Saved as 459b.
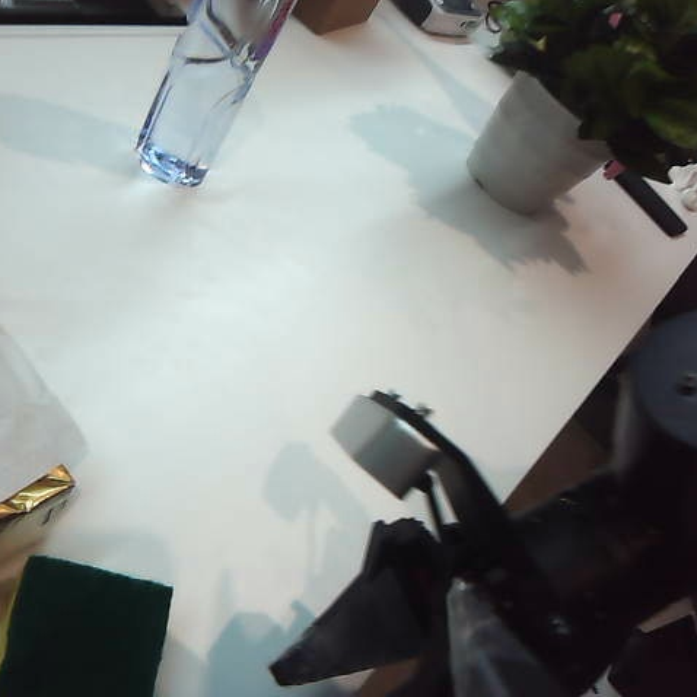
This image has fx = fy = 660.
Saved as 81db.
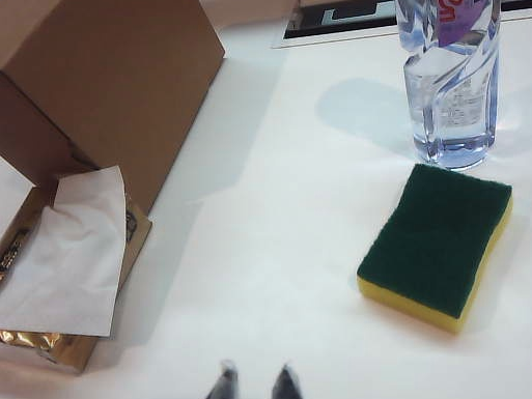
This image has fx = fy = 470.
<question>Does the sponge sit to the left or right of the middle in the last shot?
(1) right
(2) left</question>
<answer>(1) right</answer>
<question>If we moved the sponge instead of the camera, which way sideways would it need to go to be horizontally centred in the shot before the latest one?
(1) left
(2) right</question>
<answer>(2) right</answer>
